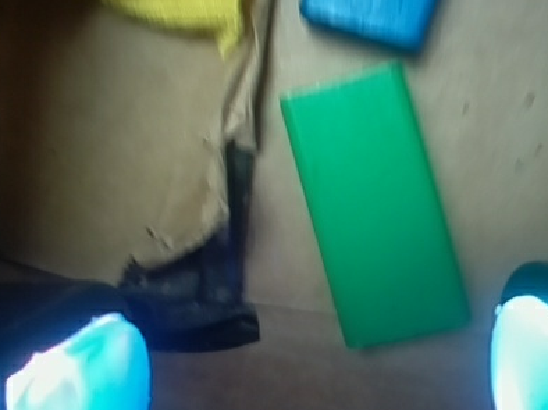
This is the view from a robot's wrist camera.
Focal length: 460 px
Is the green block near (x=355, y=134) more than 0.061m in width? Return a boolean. false
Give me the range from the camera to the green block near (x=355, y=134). 0.104m
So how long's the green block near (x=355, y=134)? 0.060m
